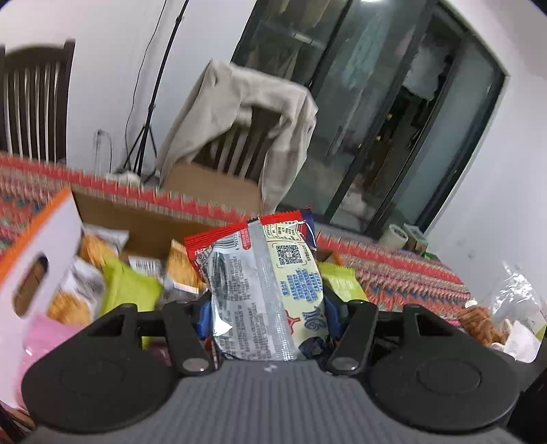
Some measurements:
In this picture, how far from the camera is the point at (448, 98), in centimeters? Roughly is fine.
161 centimeters.
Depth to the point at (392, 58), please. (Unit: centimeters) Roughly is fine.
152 centimeters.
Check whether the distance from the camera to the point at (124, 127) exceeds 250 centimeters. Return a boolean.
False
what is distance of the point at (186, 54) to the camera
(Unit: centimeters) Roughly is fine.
117 centimeters.
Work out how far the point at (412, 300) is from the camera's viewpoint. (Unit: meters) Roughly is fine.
0.41 meters.
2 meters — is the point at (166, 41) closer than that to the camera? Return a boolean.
True
